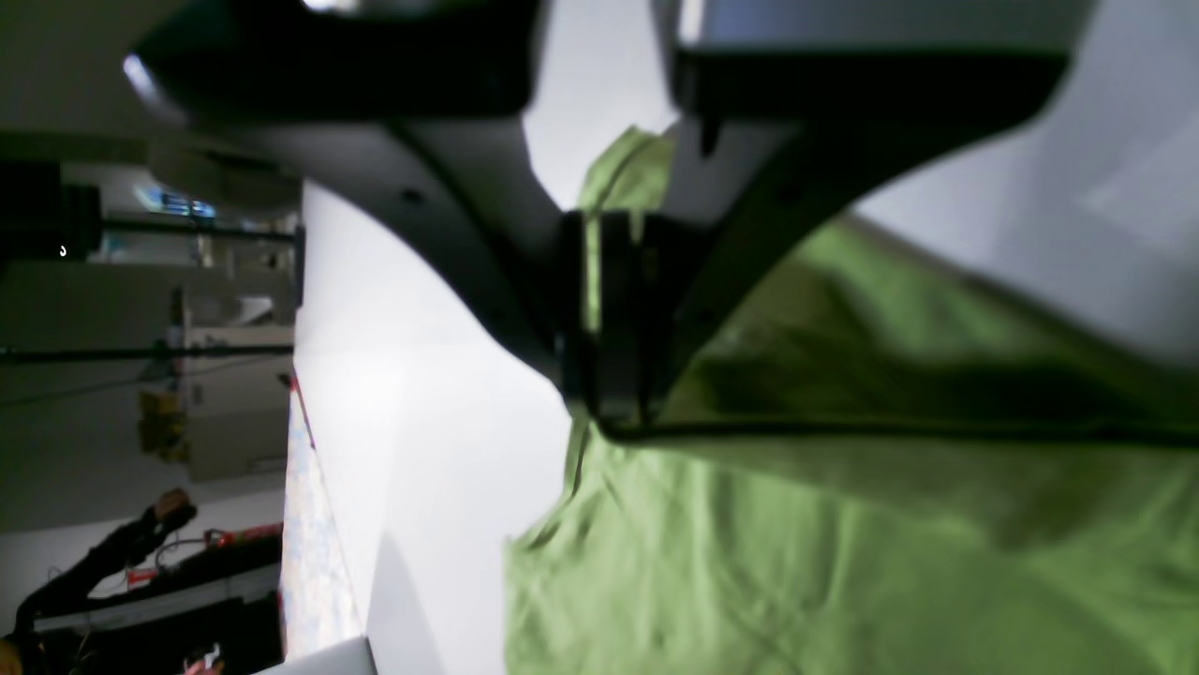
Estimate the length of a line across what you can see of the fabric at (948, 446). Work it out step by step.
Physical size ≈ 20.4 cm
Edges: (569, 446), (1163, 446)
Size in pixels = 1163 − 569 = 594 px
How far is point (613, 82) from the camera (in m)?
0.228
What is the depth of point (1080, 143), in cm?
10.7
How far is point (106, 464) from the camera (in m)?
2.907
